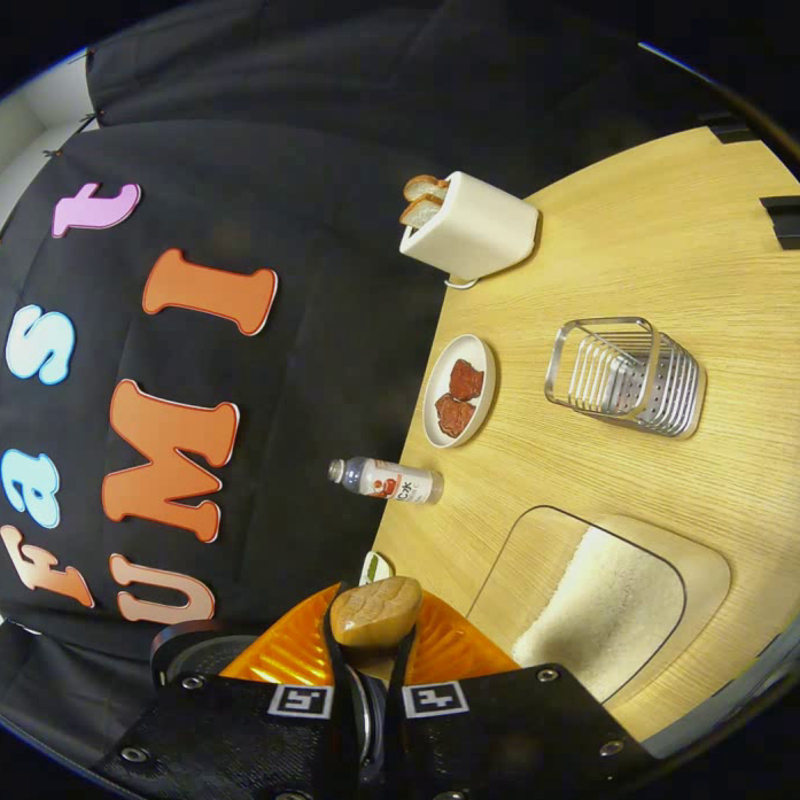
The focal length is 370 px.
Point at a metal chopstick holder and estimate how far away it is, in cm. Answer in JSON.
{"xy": [623, 378], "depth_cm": 30.0}
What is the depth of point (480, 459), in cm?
56.3
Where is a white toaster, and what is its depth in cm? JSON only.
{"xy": [470, 224], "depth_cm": 42.7}
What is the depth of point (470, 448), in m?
0.599
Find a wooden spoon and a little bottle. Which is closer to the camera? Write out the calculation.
Wooden spoon: at (378, 610), depth ≈ 9.0 cm
Little bottle: at (389, 480), depth ≈ 58.2 cm
Depths: 9.0 < 58.2
Closer to the camera: wooden spoon
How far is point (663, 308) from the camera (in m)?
0.262
